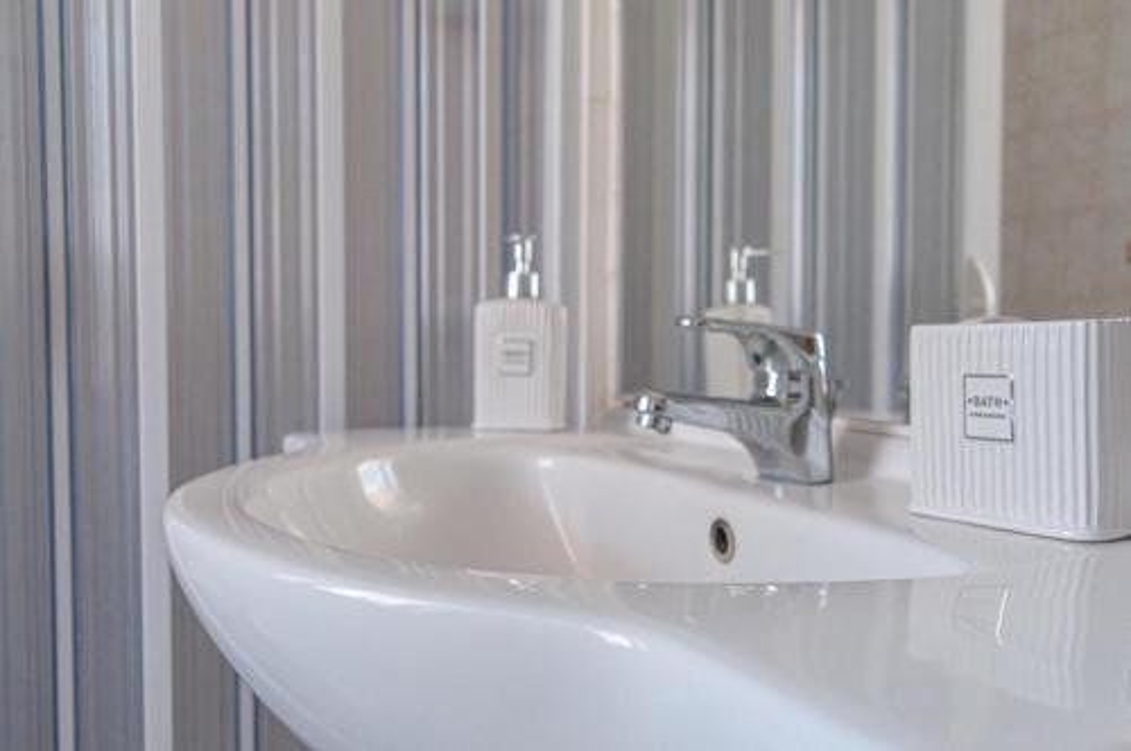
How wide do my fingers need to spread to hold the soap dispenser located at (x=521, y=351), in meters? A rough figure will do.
approx. 0.08 m
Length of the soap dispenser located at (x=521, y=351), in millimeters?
approx. 169 mm
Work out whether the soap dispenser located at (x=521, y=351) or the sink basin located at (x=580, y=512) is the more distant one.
the soap dispenser
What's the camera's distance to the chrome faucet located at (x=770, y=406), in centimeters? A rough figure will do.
approx. 100 cm
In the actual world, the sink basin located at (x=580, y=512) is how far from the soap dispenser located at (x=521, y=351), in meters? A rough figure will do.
approx. 0.22 m
